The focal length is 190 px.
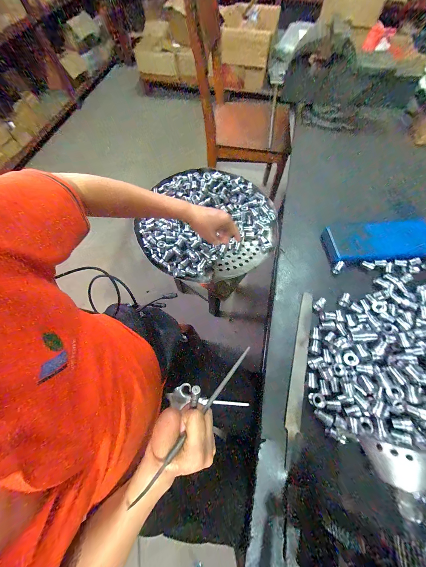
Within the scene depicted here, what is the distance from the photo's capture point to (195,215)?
373 millimetres

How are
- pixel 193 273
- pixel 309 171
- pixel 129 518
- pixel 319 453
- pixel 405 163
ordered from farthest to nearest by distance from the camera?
pixel 309 171, pixel 405 163, pixel 193 273, pixel 319 453, pixel 129 518

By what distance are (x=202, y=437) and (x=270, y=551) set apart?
0.714 feet

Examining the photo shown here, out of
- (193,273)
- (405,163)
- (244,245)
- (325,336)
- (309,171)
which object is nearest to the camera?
(325,336)

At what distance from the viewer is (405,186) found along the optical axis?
671 mm

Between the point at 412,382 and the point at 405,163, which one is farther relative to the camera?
the point at 405,163

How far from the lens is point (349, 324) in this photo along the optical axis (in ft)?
1.237

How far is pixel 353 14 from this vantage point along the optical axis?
21.65 inches

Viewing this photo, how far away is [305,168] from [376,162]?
23.7cm

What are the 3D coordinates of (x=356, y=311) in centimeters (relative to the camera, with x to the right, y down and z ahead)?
(29.1, 5.7, 39.2)

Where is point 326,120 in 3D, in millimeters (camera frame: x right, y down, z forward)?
(396, -568, 677)

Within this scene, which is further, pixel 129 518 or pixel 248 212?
pixel 248 212

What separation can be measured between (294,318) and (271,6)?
0.714 meters

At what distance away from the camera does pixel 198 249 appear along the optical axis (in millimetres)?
496

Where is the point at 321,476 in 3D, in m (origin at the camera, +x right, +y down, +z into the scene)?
(0.159, 0.285, 0.286)

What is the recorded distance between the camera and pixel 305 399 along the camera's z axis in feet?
1.099

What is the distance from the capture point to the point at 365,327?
371mm

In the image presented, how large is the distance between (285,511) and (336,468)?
0.315 ft

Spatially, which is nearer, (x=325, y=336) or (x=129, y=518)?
(x=129, y=518)

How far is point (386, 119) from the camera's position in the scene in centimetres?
63.0

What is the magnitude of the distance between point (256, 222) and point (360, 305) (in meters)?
0.312

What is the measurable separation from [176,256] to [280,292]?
0.257m

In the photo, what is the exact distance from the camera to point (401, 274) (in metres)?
0.424
